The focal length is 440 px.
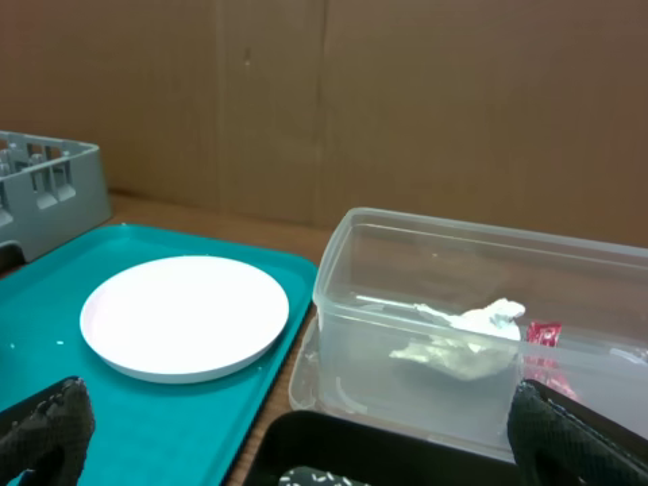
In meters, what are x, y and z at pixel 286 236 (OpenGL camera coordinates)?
(-0.053, 0.009, -0.612)

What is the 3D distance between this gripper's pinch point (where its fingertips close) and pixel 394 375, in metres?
0.22

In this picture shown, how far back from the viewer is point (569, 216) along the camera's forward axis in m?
0.57

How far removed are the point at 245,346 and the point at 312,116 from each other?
1.105 ft

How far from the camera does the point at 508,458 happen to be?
0.29 m

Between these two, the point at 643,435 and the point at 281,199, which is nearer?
the point at 643,435

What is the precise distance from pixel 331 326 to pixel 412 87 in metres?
0.36

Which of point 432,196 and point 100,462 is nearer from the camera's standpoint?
point 100,462

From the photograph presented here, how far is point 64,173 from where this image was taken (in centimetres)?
53.0

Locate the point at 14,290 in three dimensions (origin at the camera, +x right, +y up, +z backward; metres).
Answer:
(-0.314, -0.049, -0.423)

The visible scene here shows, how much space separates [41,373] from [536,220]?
1.871ft

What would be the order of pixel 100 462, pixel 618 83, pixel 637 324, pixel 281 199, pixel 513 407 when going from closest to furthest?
pixel 513 407, pixel 100 462, pixel 637 324, pixel 618 83, pixel 281 199

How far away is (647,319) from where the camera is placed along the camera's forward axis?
0.42 meters

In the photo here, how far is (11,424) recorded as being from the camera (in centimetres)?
6.8

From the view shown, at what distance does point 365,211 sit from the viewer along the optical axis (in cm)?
42.7

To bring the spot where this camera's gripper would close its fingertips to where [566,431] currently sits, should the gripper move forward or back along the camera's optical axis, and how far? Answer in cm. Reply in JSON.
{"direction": "back", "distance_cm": 1.7}

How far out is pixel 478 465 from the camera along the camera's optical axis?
260 millimetres

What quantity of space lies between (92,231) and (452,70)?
51.1 centimetres

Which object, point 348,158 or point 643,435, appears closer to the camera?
point 643,435

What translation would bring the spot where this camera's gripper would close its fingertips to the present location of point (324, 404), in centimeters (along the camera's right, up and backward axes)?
(0.6, -8.7, -23.7)

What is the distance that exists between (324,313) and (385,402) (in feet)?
0.28

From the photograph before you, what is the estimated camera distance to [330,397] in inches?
13.19

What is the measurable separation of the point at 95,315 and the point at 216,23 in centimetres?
40.1

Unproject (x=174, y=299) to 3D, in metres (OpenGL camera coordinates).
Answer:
(-0.149, -0.056, -0.428)

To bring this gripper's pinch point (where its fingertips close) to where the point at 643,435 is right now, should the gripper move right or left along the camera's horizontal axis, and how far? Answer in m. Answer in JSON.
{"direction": "right", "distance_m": 0.197}

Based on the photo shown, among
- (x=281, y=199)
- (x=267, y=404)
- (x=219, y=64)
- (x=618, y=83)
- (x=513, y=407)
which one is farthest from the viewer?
(x=281, y=199)

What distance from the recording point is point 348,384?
0.33 m
